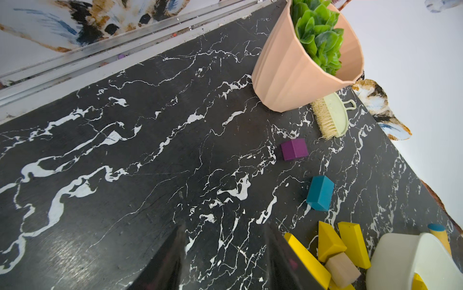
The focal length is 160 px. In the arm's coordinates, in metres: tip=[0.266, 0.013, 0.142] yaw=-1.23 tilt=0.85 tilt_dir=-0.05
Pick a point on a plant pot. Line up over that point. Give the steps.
Plant pot: at (296, 75)
Spot straight below the gripper: (187, 212)
Error right in the image ~ 0.114 m
Error up in the image ~ 0.160 m
Image right, in the arm's axes = (cos(yaw), sin(yaw)) = (cos(-1.23), sin(-1.23)) = (0.334, -0.942)
Image up, in the arm's axes = (-sin(yaw), cos(yaw)) = (0.942, 0.334)
Move = error right * image right + error up * image up = 0.114 * (0.334, -0.942) + 0.160 * (0.942, 0.334) = (0.189, -0.054) m
Goal = tip + move = (0.266, 0.013) + (0.189, -0.054) = (0.455, -0.041) m
Length of the move = sqrt(0.189**2 + (-0.054)**2) = 0.197 m
Lined up to begin with (within 0.02 m)? 0.197 >= 0.02, so no
